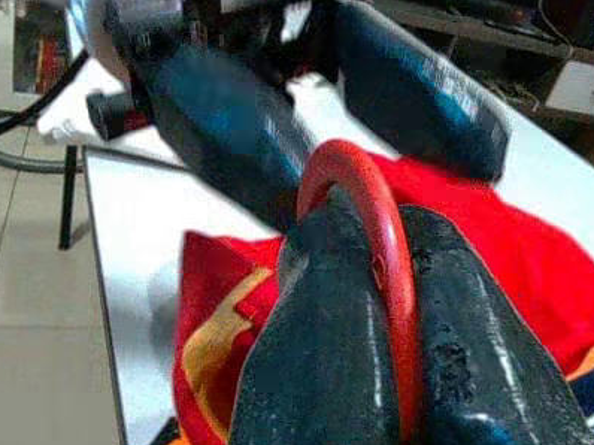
**Give the 3D distance separating the surface at [318, 38] and the surface at [214, 6].**
Around 3.7 centimeters.

**Which of these is closer to the viewer: the surface at [318, 38] or the surface at [214, 6]?**
Closer: the surface at [214, 6]

**Give me the depth of the surface at [326, 41].**
Around 17.7 centimeters.

**How far off is the surface at [415, 332] from whoever took this picture?**
That's 6.5 centimeters.

**please estimate depth for the surface at [473, 291]**
Around 6.6 centimeters.

